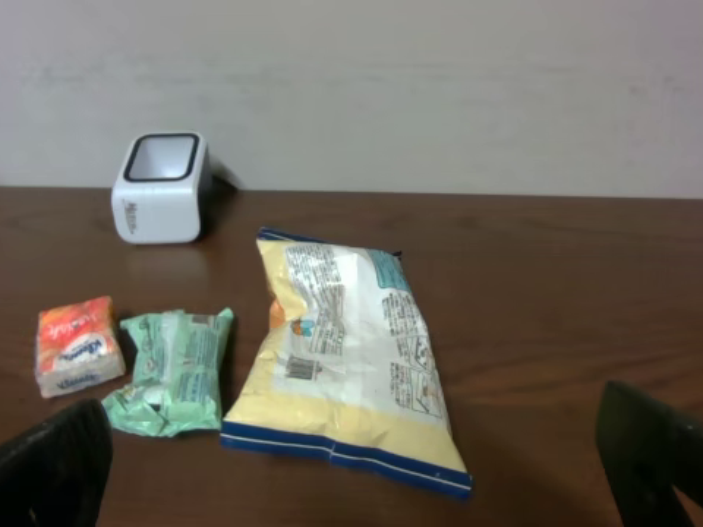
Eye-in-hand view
Suppose you drive the end effector forward by 10 inches. Would you still come up short of the bag at (341,400)? no
The teal packet, relative to the gripper: left side or right side? Answer in a sentence. Pretty sure it's left.
